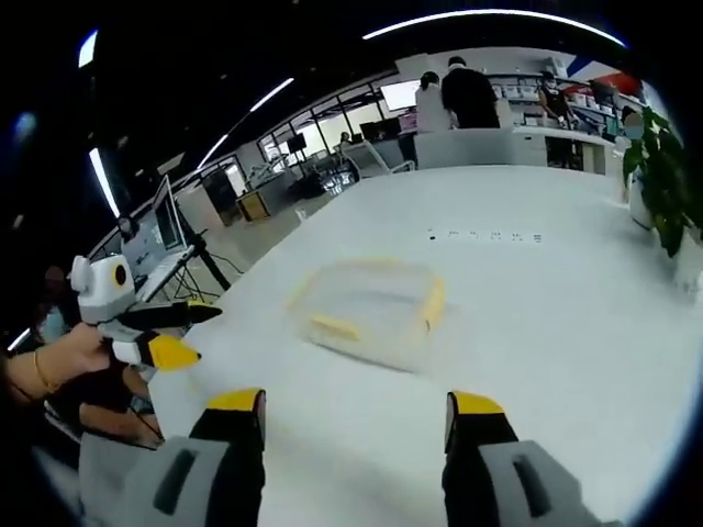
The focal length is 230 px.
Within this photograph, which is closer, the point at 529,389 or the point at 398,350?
the point at 529,389

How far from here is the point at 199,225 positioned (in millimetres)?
4767

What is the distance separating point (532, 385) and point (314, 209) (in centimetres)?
367.2

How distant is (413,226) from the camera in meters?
0.499

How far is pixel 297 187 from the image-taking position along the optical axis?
442.0cm

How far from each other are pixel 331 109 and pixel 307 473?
560.8 cm

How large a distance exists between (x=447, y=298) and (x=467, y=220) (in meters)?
0.243

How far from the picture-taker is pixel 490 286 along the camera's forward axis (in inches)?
11.23

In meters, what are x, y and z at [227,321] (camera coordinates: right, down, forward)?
(-0.275, 0.089, 0.454)

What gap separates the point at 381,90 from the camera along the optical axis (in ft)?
6.248

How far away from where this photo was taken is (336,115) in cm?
412.2

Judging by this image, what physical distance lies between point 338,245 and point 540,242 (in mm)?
441

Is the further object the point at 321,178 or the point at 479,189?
the point at 321,178

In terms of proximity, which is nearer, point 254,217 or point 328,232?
point 328,232

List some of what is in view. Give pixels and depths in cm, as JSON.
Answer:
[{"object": "container", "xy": [368, 310], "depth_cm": 33.7}]

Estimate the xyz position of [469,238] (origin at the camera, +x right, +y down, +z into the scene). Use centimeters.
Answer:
(22.0, -7.9, 39.0)

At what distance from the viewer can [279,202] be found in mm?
4302

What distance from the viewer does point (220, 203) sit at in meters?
4.837
